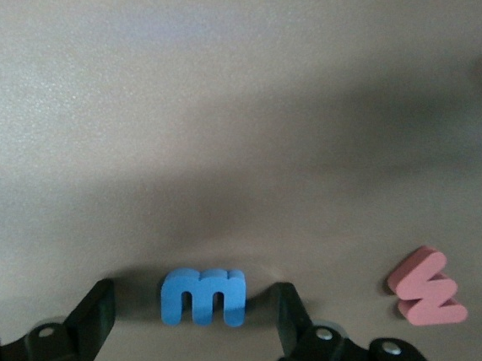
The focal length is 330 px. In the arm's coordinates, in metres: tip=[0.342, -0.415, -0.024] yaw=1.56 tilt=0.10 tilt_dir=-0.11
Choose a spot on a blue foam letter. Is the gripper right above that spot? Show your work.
Blue foam letter: at (203, 297)
Going straight down, the gripper lands at: (196, 302)
Offset right in the picture ≈ 0.005 m
Offset up in the picture ≈ 0.015 m
Picture right, in the arm's axes = (cos(yaw), sin(yaw)) = (cos(1.56), sin(1.56)) = (0.011, 1.000)
Picture up, in the arm's axes = (-sin(yaw), cos(yaw)) = (-1.000, 0.011)
Move = offset right × picture right + offset up × picture up = 0.005 × (0.011, 1.000) + 0.015 × (-1.000, 0.011) = (-0.015, 0.005) m
Goal = tip + move = (0.342, -0.415) + (-0.015, 0.005) = (0.327, -0.410) m
Length of the move = √((-0.015)² + 0.005²) = 0.016 m
Lined up (within 0.02 m)? 0.016 < 0.02, so yes
